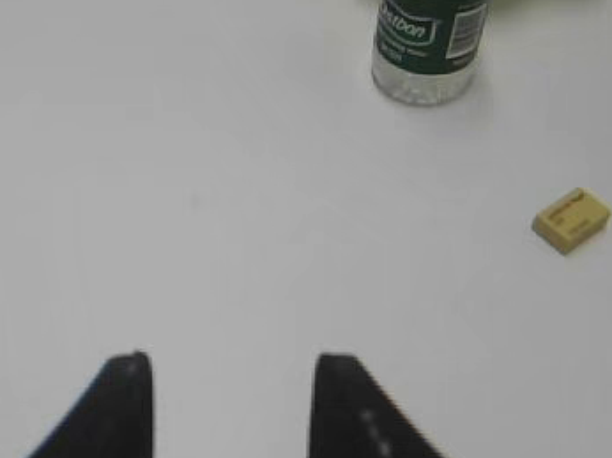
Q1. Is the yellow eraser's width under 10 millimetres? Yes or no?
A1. no

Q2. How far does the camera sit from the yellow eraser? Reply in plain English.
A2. Roughly 431 millimetres.

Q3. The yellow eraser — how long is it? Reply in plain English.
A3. Around 34 millimetres, longest side.

